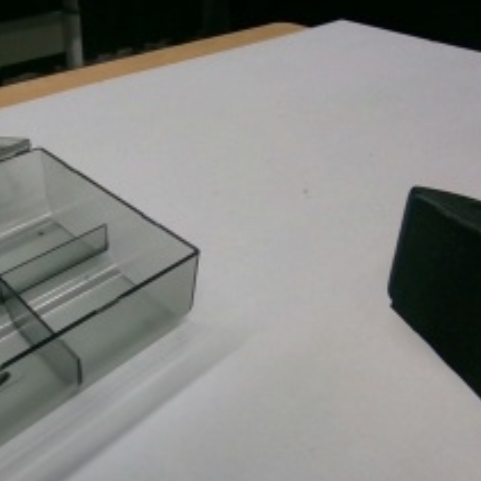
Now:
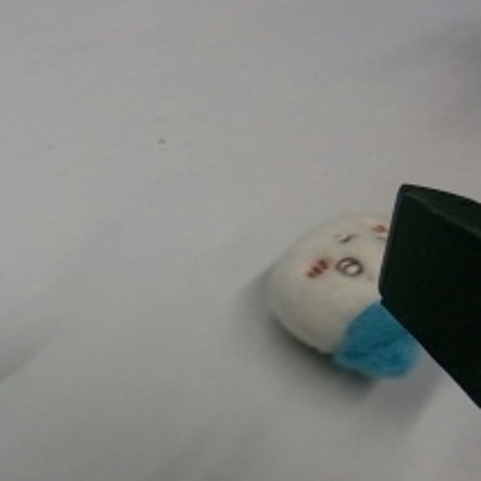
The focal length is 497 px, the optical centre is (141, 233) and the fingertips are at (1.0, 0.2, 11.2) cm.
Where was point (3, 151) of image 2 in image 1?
[179, 195]
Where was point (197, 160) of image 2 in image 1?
[338, 206]
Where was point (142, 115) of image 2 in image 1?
[285, 170]
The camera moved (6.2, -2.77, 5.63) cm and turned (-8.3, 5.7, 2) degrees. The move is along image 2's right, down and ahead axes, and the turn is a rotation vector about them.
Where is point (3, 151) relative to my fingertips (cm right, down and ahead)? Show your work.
Match in image 1: (179, 195)
Lens distortion: small
Corrected for the turn = (179, 195) rotated by (8.3, -5.7, -2) degrees = (127, 121)
Parallax in x = 127 − 3 = 124 px
Pixels from centre = 127 − 141 = -14 px
Depth = (focal length × move right − pixels from centre × move ahead) / parallax = (497 × 6.2 − (-14) × 5.63) / 124 = (3081.4 − (-78.82)) / 124 = 3160.22 / 124 = 25.5 cm
Right of the camera = (x − centre x) × depth / focal length = (3 − 141) × 25.5 / 497 = -7.1 cm
Down from the camera = (y − centre y) × depth / focal length = (151 − 233) × 25.5 / 497 = -4.2 cm
From the fingertips = (right, down, depth) − fingertips = (-7.1, -4.2, 25.5) − (1.0, 0.2, 11.2) = (-8.1, -4.4, 14.3) cm
Is that point where the fingertips would close? no
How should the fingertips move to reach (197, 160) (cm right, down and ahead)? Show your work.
Match in image 1: (338, 206)
Lens distortion: small
Corrected for the turn = (338, 206) rotated by (8.3, -5.7, -2) degrees = (284, 129)
Parallax in x = 284 − 197 = 87 px
Pixels from centre = 284 − 141 = 143 px
Depth = (focal length × move right − pixels from centre × move ahead) / parallax = (497 × 6.2 − 143 × 5.63) / 87 = (3081.4 − 805.09) / 87 = 2276.31 / 87 = 26.2 cm
Right of the camera = (x − centre x) × depth / focal length = (197 − 141) × 26.2 / 497 = 3.0 cm
Down from the camera = (y − centre y) × depth / focal length = (160 − 233) × 26.2 / 497 = -3.8 cm
From the fingertips = (right, down, depth) − fingertips = (3.0, -3.8, 26.2) − (1.0, 0.2, 11.2) = (2.0, -4.0, 15.0) cm
Is that point where the fingertips would close? no
